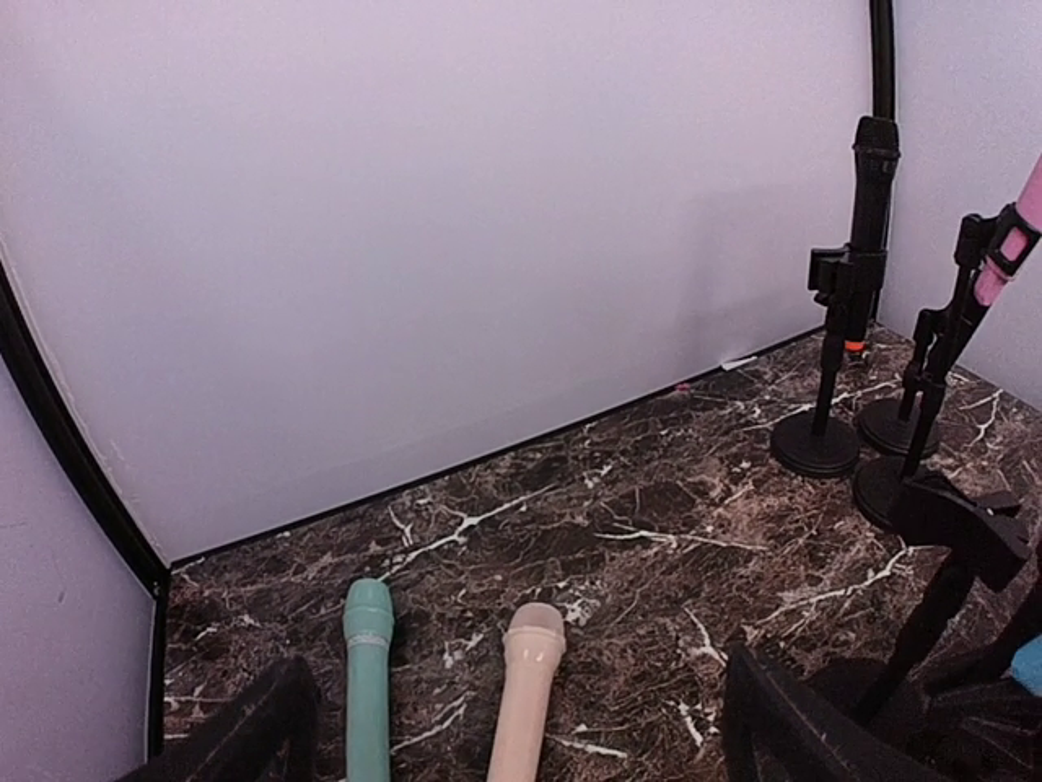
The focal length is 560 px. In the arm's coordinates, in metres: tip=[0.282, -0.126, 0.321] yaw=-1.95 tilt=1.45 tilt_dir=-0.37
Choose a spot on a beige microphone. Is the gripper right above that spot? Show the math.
Beige microphone: pixel (533, 644)
Spot straight below the gripper: below the image
Error right in the image: about -0.019 m
Error up in the image: about 0.188 m
Image right, in the arm's axes = (cos(yaw), sin(yaw)) = (cos(-1.95), sin(-1.95)) = (-0.370, -0.929)
Image up, in the arm's axes = (-sin(yaw), cos(yaw)) = (0.929, -0.370)
Move = error right * image right + error up * image up = -0.019 * (-0.370, -0.929) + 0.188 * (0.929, -0.370) = (0.182, -0.052) m
Goal = tip + move = (0.282, -0.126) + (0.182, -0.052) = (0.464, -0.178) m
Distance to move = sqrt(0.182^2 + (-0.052)^2) = 0.189 m
Lined up (within 0.02 m)? 0.189 >= 0.02, so no
